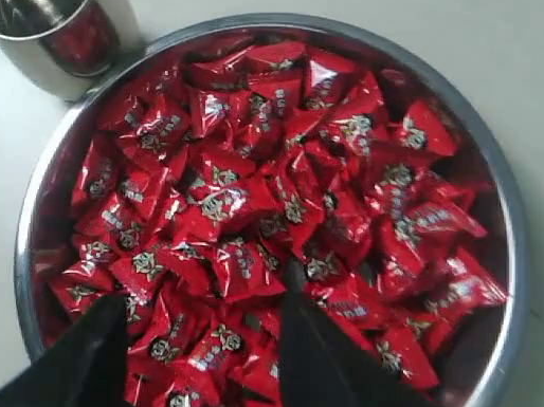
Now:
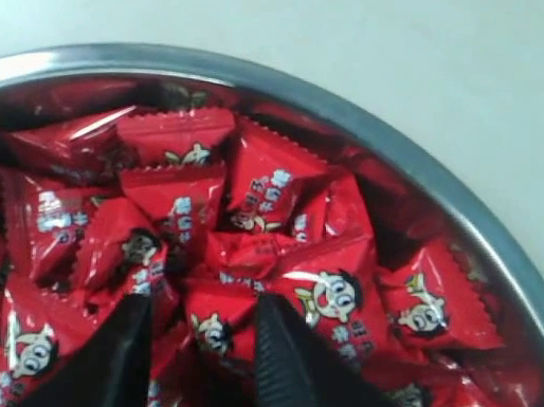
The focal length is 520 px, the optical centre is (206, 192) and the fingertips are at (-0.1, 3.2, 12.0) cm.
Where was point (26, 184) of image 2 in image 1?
[200, 91]
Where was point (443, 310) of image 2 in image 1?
[425, 137]
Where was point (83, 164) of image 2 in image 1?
[228, 79]
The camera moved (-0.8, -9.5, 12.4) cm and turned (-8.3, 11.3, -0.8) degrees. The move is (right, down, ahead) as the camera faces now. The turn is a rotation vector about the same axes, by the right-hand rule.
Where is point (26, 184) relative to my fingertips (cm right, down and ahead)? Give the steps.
In image 1: (200, 91)
Lens distortion: small
Corrected for the turn = (200, 91) rotated by (8.3, -11.3, 0.8) degrees = (95, 6)
Shift in y = 6 - 184 = -178 px
Pixels from centre = 6 - 192 = -186 px
Depth = (focal length * move down - pixels from centre * move ahead) / shift = (520 * (-9.5) - (-186) * 12.4) / (-178) = (-4940 - (-2306.4)) / (-178) = -2633.6 / (-178) = 14.8 cm
Right of the camera = (x - centre x) * depth / focal length = (26 - 206) * 14.8 / 520 = -5.1 cm
Down from the camera = (y - centre y) * depth / focal length = (184 - 192) * 14.8 / 520 = -0.2 cm
Offset = (right, down, depth) - fingertips = (-5.1, -0.2, 14.8) - (-0.1, 3.2, 12.0) = (-5.0, -3.4, 2.8) cm
Between the fingers? no
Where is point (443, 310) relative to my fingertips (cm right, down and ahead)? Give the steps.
In image 1: (425, 137)
Lens distortion: small
Corrected for the turn = (425, 137) rotated by (8.3, -11.3, 0.8) degrees = (317, 67)
Shift in y = 67 - 310 = -243 px
Pixels from centre = 67 - 192 = -125 px
Depth = (focal length * move down - pixels from centre * move ahead) / shift = (520 * (-9.5) - (-125) * 12.4) / (-243) = (-4940 - (-1550)) / (-243) = -3390 / (-243) = 14.0 cm
Right of the camera = (x - centre x) * depth / focal length = (443 - 206) * 14.0 / 520 = 6.4 cm
Down from the camera = (y - centre y) * depth / focal length = (310 - 192) * 14.0 / 520 = 3.2 cm
Offset = (right, down, depth) - fingertips = (6.4, 3.2, 14.0) - (-0.1, 3.2, 12.0) = (6.5, 0.0, 2.0) cm
Between the fingers? no
